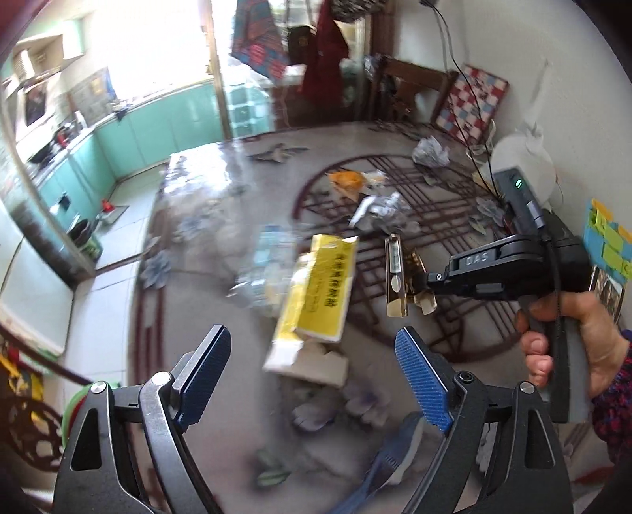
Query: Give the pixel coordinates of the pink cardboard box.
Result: I can't see the pink cardboard box here.
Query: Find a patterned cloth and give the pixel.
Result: (x=434, y=221)
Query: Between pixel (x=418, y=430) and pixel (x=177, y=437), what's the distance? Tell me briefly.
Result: 21.4 cm or so.
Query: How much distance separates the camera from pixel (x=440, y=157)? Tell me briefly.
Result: It's about 41.5 cm away.
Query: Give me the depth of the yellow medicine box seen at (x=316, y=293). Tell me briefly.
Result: Close to 20.4 cm.
